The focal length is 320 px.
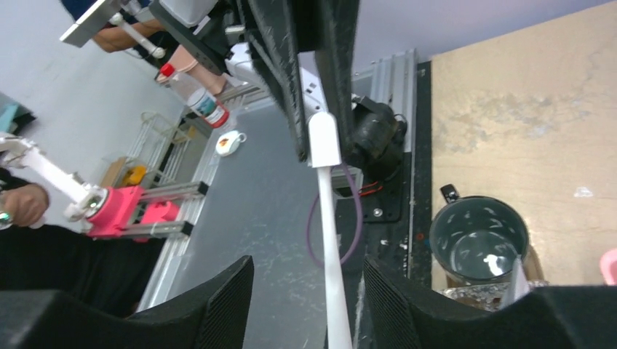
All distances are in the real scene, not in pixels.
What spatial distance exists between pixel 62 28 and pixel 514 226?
9.798 ft

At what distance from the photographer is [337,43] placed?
0.472 feet

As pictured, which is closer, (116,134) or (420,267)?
(420,267)

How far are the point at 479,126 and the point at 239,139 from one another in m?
0.554

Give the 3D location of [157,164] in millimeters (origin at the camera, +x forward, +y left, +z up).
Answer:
(2702, 1345, 118)

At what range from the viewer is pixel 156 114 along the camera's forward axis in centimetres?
277.5

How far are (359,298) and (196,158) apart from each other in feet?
8.011

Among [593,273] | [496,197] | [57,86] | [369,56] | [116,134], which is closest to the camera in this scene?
[593,273]

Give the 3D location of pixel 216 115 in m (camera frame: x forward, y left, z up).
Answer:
(0.847, 0.262, 0.170)

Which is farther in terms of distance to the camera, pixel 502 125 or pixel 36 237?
pixel 36 237

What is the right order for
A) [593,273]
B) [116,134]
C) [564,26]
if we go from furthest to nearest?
[116,134]
[564,26]
[593,273]

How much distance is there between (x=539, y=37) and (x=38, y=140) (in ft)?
8.705

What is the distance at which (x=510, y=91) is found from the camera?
50.8 centimetres

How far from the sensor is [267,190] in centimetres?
68.4

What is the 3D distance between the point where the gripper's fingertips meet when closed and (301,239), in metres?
0.427

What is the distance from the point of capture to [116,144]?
2467mm

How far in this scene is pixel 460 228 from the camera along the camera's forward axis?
1.230ft

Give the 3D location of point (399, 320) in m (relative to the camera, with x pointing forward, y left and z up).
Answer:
(0.081, -0.022, -0.037)

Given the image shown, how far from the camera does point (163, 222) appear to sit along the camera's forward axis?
30.68 inches

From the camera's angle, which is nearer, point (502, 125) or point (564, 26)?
point (502, 125)

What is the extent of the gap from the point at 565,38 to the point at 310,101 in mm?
435

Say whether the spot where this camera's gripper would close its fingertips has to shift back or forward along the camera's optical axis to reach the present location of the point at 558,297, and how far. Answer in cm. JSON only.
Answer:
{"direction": "back", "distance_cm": 11.2}

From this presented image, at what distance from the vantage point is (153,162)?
2684mm

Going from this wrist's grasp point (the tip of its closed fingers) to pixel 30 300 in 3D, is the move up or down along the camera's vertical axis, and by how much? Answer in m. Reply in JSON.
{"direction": "up", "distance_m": 0.023}

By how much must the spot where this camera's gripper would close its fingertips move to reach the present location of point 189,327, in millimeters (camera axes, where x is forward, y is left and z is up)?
(-84, 22, 6)

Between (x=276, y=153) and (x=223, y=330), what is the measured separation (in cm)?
65.9

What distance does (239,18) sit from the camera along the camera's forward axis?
0.185 meters
